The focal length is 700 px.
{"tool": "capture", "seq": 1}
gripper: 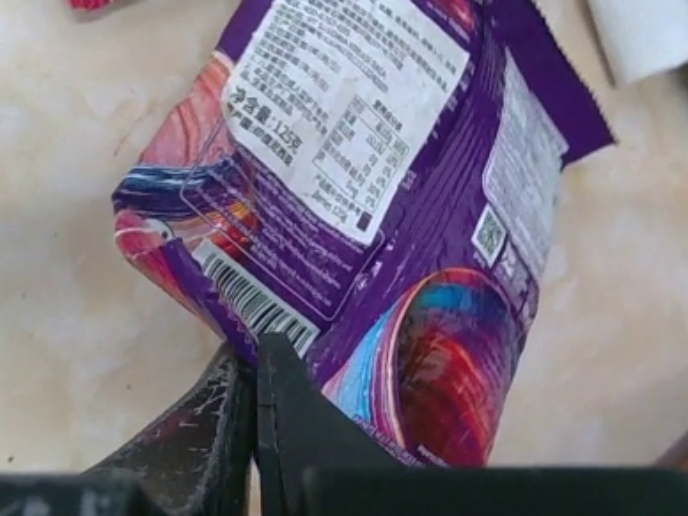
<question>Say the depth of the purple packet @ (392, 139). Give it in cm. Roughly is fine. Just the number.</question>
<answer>17</answer>
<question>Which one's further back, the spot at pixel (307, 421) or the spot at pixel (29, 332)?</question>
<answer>spot at pixel (29, 332)</answer>
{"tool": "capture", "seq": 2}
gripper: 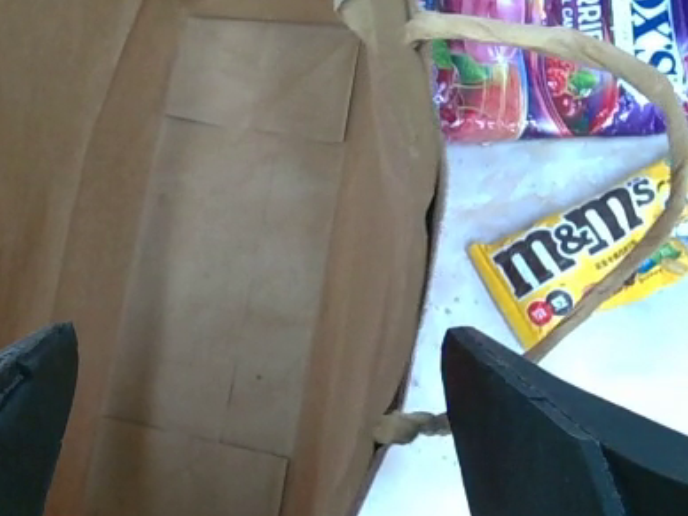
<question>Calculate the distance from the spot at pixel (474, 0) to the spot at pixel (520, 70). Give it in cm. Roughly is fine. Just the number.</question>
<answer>4</answer>
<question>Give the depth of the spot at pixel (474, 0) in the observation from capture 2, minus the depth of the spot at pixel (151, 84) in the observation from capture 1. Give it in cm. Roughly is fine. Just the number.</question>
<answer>17</answer>
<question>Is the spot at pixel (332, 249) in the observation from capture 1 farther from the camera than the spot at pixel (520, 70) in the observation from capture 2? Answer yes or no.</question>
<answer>no</answer>
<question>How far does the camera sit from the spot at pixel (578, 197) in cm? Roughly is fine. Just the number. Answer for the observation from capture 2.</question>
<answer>37</answer>
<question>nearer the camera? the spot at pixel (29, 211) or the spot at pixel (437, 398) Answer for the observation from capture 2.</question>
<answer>spot at pixel (29, 211)</answer>
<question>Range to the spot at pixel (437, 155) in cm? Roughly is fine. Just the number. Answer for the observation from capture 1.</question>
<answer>18</answer>
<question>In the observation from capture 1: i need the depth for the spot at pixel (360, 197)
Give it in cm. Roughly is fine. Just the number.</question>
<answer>17</answer>
